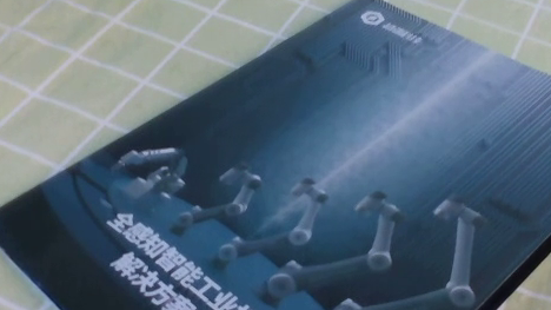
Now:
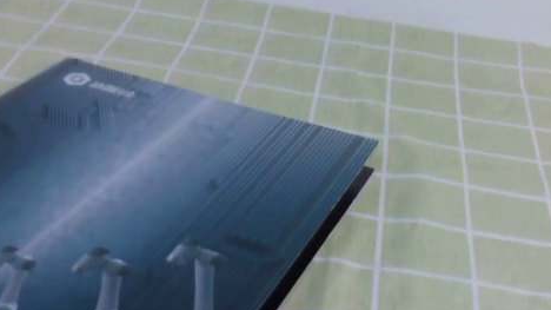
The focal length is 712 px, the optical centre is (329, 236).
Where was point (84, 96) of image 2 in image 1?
[377, 37]
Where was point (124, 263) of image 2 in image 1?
[397, 209]
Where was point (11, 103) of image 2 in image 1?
[316, 35]
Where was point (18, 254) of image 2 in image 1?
[314, 187]
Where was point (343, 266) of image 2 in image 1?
out of view
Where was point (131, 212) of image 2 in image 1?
[406, 164]
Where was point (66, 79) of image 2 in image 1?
[363, 17]
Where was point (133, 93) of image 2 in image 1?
[420, 39]
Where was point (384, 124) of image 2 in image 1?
out of view
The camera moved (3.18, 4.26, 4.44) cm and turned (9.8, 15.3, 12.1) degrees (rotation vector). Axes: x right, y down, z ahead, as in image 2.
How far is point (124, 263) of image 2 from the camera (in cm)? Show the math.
In image 1: (397, 209)
Lens distortion: small
Corrected for the turn = (397, 209) rotated by (-9.8, -15.3, -12.1) degrees = (212, 338)
Shift in x = 212 - 124 = 88 px
Pixels from centre = 212 - 329 = -117 px
Depth = (focal length * move right - pixels from centre * move ahead) / shift = (712 * 3.18 - (-117) * 4.44) / 88 = (2264.16 - (-519.48)) / 88 = 2783.64 / 88 = 31.6 cm
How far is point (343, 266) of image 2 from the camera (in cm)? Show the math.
In image 1: out of view, so can't triangulate
Depth by eye ≈ 35.3 cm
